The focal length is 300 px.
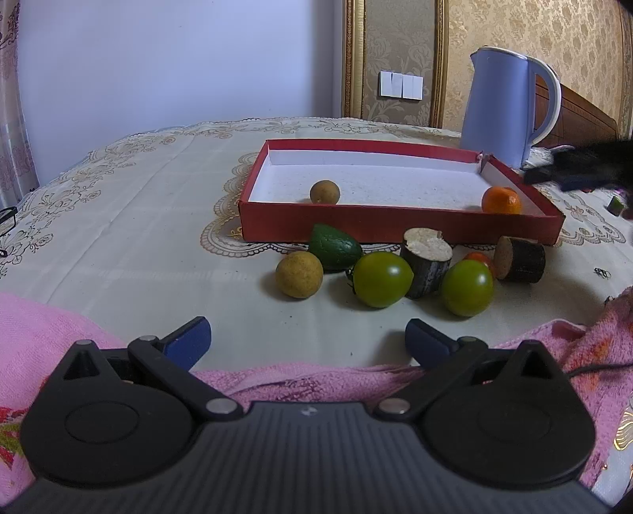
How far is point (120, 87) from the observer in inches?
28.73

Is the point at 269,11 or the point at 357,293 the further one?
the point at 269,11

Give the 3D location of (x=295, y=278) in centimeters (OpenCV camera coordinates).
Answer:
(-0.7, 1.6, 16.2)

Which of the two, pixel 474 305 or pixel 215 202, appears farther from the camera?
pixel 215 202

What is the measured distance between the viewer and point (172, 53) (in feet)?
2.38

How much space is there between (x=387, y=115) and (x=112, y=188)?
882 millimetres

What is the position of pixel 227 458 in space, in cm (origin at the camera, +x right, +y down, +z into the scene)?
(-1.5, 3.9, 4.3)

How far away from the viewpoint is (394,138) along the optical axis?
517 mm

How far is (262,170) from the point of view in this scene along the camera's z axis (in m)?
0.31

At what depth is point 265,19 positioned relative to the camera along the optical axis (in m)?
0.73

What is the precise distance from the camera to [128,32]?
0.63 metres

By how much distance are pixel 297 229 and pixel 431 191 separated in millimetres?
184

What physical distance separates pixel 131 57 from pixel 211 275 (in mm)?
971

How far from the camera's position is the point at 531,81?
0.36 m

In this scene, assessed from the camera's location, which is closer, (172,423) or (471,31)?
(172,423)

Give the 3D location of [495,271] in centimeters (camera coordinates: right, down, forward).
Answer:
(14.1, 1.6, 19.1)

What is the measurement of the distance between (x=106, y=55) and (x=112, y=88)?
0.13 metres

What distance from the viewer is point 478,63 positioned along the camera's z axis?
0.41 m

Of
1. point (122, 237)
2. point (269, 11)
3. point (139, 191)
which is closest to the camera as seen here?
point (122, 237)

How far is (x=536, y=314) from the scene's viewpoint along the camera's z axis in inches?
6.06

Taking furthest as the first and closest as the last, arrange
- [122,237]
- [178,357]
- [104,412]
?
[122,237] → [178,357] → [104,412]

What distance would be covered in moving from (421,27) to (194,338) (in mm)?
1118

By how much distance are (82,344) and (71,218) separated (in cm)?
28.8
